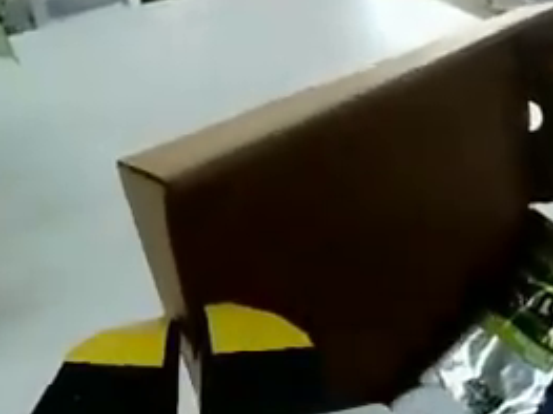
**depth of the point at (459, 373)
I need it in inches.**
That's 10.3 in.

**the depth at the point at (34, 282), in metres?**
Approximately 0.348 m.

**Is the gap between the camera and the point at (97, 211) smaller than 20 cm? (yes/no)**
No.

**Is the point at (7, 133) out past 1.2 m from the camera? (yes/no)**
No.

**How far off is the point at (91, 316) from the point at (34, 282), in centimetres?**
Looks like 6.6 cm.

